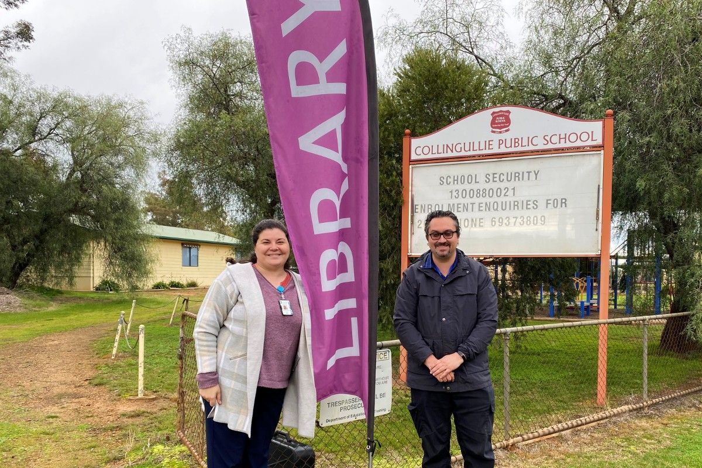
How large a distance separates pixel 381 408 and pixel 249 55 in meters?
13.0

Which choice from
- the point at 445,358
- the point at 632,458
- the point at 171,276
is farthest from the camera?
the point at 171,276

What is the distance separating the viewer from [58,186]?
20594 millimetres

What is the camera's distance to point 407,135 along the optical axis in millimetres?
7547

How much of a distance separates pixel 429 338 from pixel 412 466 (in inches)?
73.1

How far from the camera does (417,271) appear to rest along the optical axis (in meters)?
3.16

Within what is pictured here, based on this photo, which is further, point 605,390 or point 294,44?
point 605,390

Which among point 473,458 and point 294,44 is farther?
point 473,458

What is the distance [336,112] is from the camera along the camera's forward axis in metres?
2.55

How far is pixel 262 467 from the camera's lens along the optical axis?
2.81 metres

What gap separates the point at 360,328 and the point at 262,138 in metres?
10.6

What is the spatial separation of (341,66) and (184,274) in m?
33.6

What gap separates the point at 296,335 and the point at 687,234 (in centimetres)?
740

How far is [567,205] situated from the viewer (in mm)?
6613

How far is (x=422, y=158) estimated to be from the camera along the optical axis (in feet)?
24.5

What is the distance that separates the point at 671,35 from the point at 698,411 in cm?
533

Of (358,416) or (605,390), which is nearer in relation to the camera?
(358,416)

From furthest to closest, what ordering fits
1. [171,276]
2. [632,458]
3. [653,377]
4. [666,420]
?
[171,276], [653,377], [666,420], [632,458]

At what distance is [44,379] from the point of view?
804cm

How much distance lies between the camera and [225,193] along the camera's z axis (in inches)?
539

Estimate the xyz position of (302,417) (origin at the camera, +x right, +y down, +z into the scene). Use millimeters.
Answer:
(-251, 955, 2732)

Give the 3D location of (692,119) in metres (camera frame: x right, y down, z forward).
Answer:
(5.18, -1.73, 7.96)

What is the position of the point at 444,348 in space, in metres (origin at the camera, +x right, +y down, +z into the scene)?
(0.54, 0.66, 2.99)
